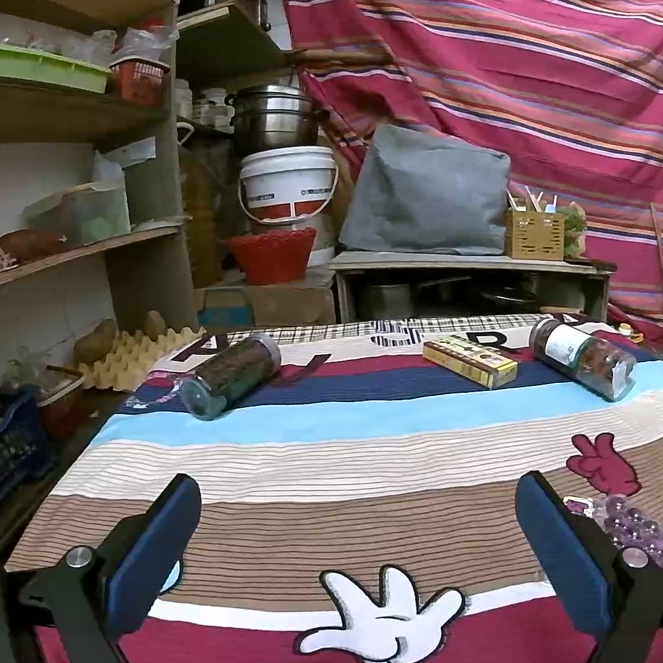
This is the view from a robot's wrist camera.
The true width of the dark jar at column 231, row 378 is 2.3 in.
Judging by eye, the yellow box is 17.9 in from the camera.
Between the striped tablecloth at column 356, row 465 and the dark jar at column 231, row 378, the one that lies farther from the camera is the dark jar.
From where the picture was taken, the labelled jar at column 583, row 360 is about 15.4 in away.
